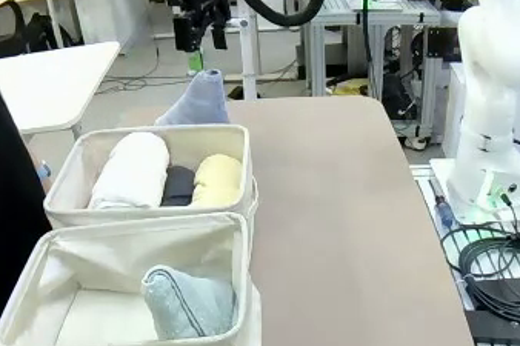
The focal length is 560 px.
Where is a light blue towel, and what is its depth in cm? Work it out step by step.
Position in the image: (193, 306)
Edges: (188, 274), (188, 337)
Span in the image = 337 − 274 = 63 px
Actual span ≈ 6.4 cm
Distance = focal length × actual span ÷ span in the image = 560 × 6.4 ÷ 63 = 56.9 cm
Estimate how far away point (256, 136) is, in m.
1.103
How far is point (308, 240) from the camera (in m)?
0.841
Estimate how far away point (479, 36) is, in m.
0.850
